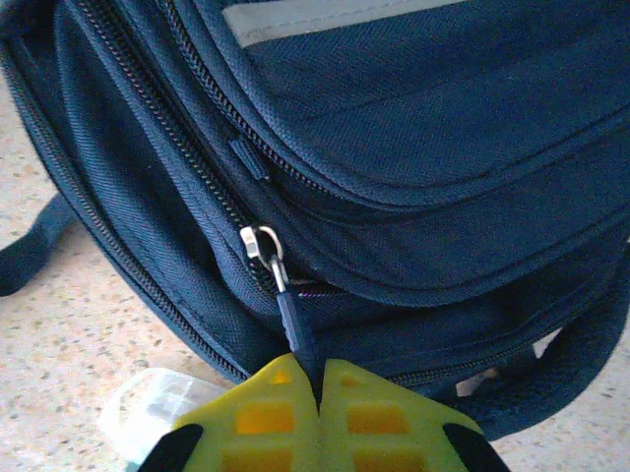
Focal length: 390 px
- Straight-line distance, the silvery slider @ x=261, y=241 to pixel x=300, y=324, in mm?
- I get 24 millimetres.
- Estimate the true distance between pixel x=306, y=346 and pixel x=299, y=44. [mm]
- I'd say 75 millimetres.
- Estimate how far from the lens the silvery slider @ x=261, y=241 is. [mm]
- 102 millimetres from the camera.
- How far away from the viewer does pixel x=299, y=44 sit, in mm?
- The camera is 98 millimetres from pixel x=299, y=44.
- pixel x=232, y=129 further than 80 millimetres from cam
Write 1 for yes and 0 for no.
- 1
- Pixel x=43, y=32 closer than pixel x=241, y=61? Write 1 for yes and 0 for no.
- 0
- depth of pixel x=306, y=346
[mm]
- About 90 millimetres.
